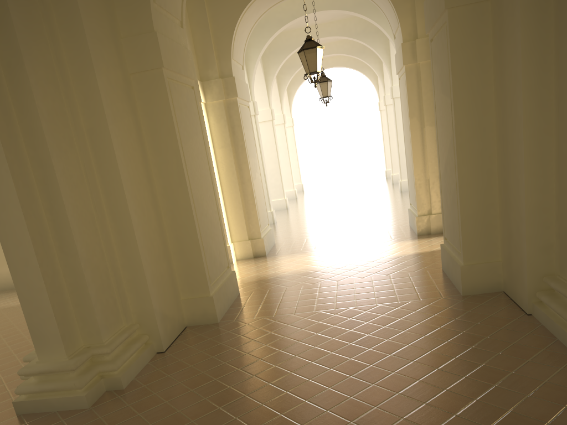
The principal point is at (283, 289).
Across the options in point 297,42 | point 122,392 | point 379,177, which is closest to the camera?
point 122,392

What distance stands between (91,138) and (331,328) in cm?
374

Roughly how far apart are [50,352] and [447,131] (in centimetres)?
572

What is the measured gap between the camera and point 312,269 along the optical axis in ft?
31.1

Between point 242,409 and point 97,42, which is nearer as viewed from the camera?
point 242,409

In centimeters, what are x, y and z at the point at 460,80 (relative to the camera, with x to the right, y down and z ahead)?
(217, -257, 594)

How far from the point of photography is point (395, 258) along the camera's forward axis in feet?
30.3

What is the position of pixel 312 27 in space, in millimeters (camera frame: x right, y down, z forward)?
(1068, -9838, 18168)

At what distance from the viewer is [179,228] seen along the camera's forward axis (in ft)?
22.8

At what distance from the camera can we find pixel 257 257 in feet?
37.9

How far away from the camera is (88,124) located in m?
5.67

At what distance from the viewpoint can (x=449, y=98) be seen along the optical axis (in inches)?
244

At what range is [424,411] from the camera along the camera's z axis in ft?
13.4

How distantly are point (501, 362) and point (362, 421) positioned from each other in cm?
162

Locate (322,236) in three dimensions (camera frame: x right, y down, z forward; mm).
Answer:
(1026, -1401, 12749)

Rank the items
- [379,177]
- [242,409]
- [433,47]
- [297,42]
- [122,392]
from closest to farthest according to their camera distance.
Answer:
[242,409] → [122,392] → [433,47] → [297,42] → [379,177]

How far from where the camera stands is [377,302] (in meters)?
6.95

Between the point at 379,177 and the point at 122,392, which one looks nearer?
the point at 122,392

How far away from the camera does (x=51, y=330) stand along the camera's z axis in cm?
526

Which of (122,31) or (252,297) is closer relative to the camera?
(122,31)

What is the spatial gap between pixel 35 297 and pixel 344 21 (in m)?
17.0

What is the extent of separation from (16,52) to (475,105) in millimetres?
5160

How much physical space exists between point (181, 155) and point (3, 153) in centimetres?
241
